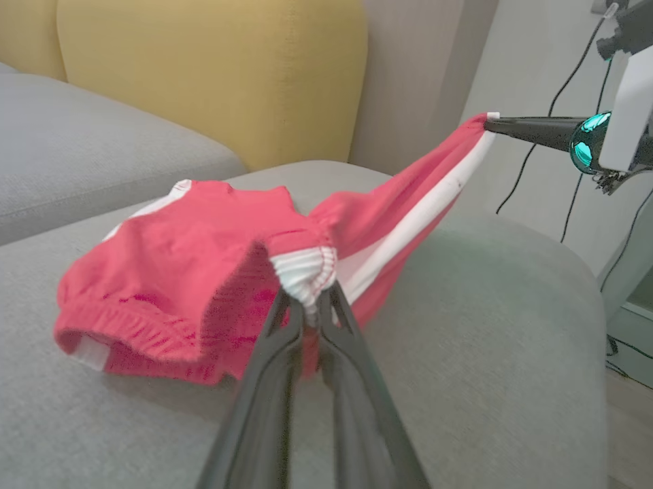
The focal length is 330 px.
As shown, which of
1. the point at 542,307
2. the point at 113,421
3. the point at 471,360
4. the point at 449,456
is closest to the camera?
the point at 113,421

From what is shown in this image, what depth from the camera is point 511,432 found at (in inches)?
7.70

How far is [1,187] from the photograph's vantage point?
40.0 cm

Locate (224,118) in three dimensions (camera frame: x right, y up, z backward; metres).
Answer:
(-0.237, 0.292, -0.768)

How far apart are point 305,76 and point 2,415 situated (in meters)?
0.661

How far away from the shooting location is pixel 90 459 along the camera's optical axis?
0.137 m

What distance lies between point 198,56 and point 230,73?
12.1 cm

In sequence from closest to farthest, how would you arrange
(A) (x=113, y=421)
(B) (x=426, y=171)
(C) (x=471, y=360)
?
(A) (x=113, y=421)
(C) (x=471, y=360)
(B) (x=426, y=171)

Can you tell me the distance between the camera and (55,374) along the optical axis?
6.56 inches

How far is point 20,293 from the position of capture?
8.48 inches

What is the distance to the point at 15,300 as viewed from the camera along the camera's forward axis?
8.24 inches

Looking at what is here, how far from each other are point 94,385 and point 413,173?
9.76 inches

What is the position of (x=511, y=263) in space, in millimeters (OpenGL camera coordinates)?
(198, -21, -363)

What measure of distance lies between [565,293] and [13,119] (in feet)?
2.895

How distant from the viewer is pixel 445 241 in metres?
0.377

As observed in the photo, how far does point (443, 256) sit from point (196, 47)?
0.748 metres

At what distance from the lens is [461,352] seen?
0.786 ft

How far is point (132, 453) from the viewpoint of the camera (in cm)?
14.2

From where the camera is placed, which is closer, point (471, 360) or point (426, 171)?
point (471, 360)

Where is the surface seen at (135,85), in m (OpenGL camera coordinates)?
(-0.555, 0.463, -0.946)

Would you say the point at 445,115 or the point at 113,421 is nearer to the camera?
the point at 113,421

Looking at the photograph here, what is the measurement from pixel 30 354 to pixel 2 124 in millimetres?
608
